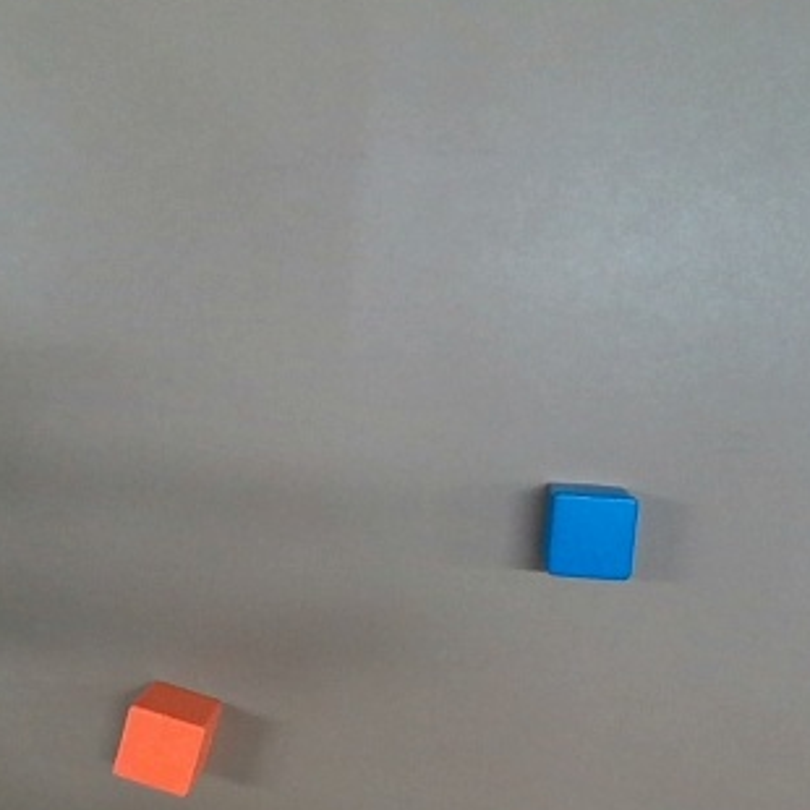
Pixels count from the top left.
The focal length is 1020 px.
Suppose the gripper picks items starting from the bottom of the frame and working up. Which of the blue block near (589, 518) or the red block near (171, 730) does it pick second? Answer: the blue block
If the blue block near (589, 518) started tipping sideways toward the red block near (171, 730), which side of the blue block near (589, 518), left or right as the camera sees it, would need a brace? Answer: left
If some code reports x(the red block near (171, 730)) < x(the blue block near (589, 518)) for this photo, which way across the image, left or right, does its x-axis run? Answer: right
If a loop walks image rows from top to bottom, which of the blue block near (589, 518) or the red block near (171, 730) does it hit last? Answer: the red block
